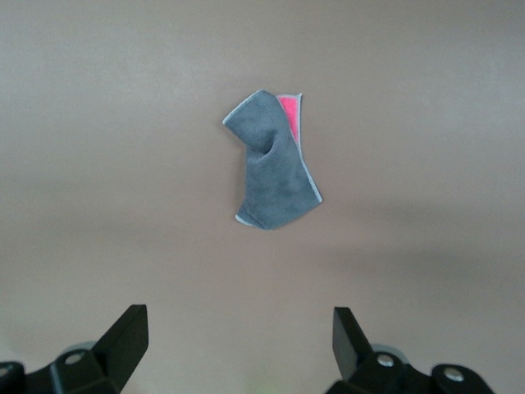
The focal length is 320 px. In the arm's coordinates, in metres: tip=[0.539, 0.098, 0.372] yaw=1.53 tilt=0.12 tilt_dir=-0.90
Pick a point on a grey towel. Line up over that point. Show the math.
Grey towel: pixel (281, 192)
Going straight down, the gripper lands at: (275, 192)
Offset right in the image ~ 0.010 m
Offset up in the image ~ 0.000 m
Image right, in the arm's axes = (cos(yaw), sin(yaw)) = (cos(1.53), sin(1.53)) = (0.041, 0.999)
Image up, in the arm's axes = (-sin(yaw), cos(yaw)) = (-0.999, 0.041)
Move = offset right * image right + offset up * image up = 0.010 * (0.041, 0.999) + 0.000 * (-0.999, 0.041) = (0.000, 0.010) m
Goal = tip + move = (0.539, 0.098) + (0.000, 0.010) = (0.539, 0.108) m
Length of the move = sqrt(0.000**2 + 0.010**2) = 0.010 m
Lined up before the move (within 0.02 m)? 0.010 < 0.02, so yes
